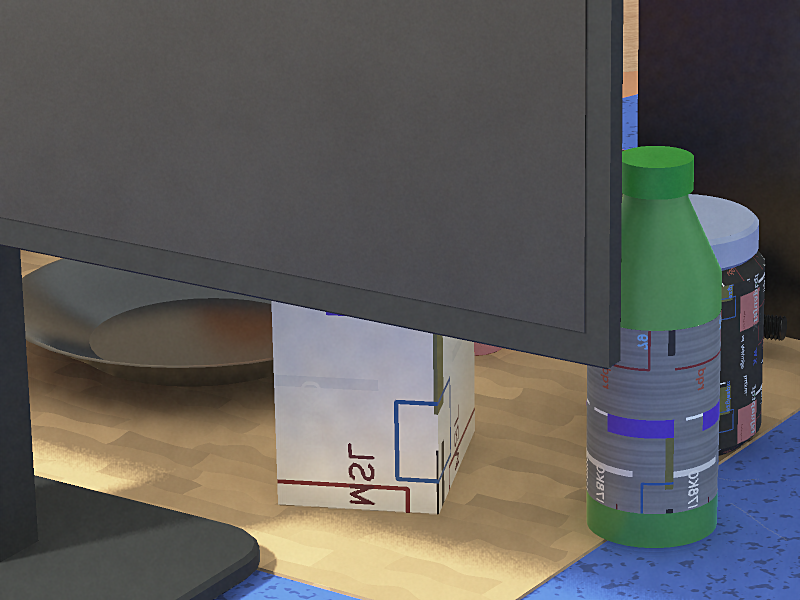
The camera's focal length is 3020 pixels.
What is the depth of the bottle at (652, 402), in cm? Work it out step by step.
Physical span ~ 16.2 cm
Endpoints: (650, 547), (658, 146)
Apparent span = sqrt((658 - 650)**2 + (547 - 146)**2) = 401 px
Distance = focal length * physical span / apparent span = 3020 * 16.2 / 401 = 122.0 cm
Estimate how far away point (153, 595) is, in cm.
116.5
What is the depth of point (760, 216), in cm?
144.0
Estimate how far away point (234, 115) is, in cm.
105.2
